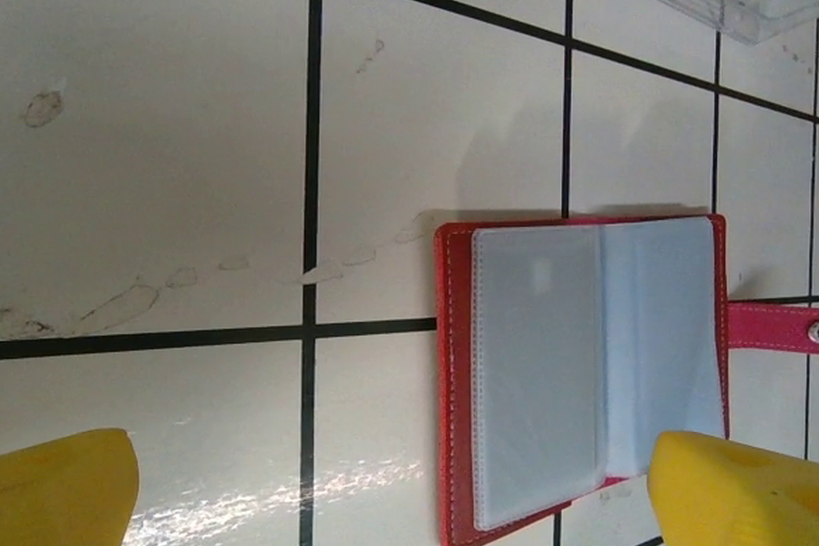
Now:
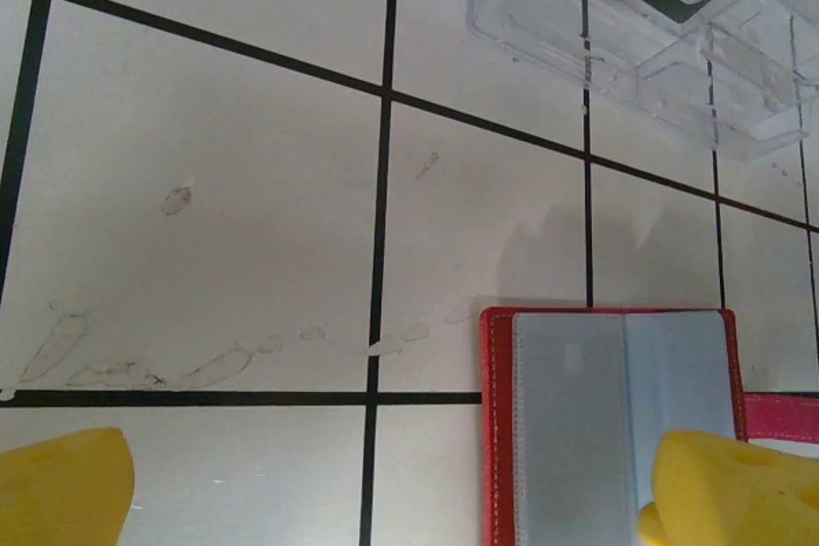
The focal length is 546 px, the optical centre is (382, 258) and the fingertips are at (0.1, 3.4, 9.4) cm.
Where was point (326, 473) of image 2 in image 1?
[258, 415]
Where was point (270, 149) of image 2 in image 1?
[164, 40]
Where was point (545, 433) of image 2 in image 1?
[508, 359]
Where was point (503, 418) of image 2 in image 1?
[460, 346]
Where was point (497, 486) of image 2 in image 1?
[453, 416]
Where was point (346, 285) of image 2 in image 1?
[272, 204]
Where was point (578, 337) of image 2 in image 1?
[548, 253]
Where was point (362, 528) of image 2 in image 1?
[303, 470]
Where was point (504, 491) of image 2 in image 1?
[461, 422]
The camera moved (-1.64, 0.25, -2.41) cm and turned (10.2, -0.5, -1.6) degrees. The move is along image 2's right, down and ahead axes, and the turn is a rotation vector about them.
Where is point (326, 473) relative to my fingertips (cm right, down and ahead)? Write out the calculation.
Same point in image 1: (258, 415)
Lens distortion: small
With the camera's turn undone = (258, 415) rotated by (-10.2, 0.5, 1.6) degrees = (248, 523)
Parallax in x = 248 - 326 = -78 px
Pixels from centre = 248 - 382 = -134 px
Depth = (focal length · move right - pixels from centre · move ahead) / parallax = (546 · (-1.64) - (-134) · (-2.41)) / (-78) = (-895.44 - 322.94) / (-78) = -1218.38 / (-78) = 15.6 cm
Right of the camera = (x - centre x) · depth / focal length = (326 - 382) · 15.6 / 546 = -1.6 cm
Down from the camera = (y - centre y) · depth / focal length = (473 - 258) · 15.6 / 546 = 6.1 cm
From the fingertips = (right, down, depth) - fingertips = (-1.6, 6.1, 15.6) - (0.1, 3.4, 9.4) = (-1.7, 2.7, 6.2) cm
Is that point where the fingertips would close? no
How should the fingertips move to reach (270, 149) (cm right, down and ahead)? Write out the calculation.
Same point in image 1: (164, 40)
Lens distortion: small
With the camera's turn undone = (164, 40) rotated by (-10.2, 0.5, 1.6) degrees = (185, 141)
Parallax in x = 185 - 270 = -85 px
Pixels from centre = 185 - 382 = -197 px
Depth = (focal length · move right - pixels from centre · move ahead) / parallax = (546 · (-1.64) - (-197) · (-2.41)) / (-85) = (-895.44 - 474.77) / (-85) = -1370.21 / (-85) = 16.1 cm
Right of the camera = (x - centre x) · depth / focal length = (270 - 382) · 16.1 / 546 = -3.3 cm
Down from the camera = (y - centre y) · depth / focal length = (149 - 258) · 16.1 / 546 = -3.2 cm
From the fingertips = (right, down, depth) - fingertips = (-3.3, -3.2, 16.1) - (0.1, 3.4, 9.4) = (-3.4, -6.6, 6.7) cm
Is that point where the fingertips would close? no
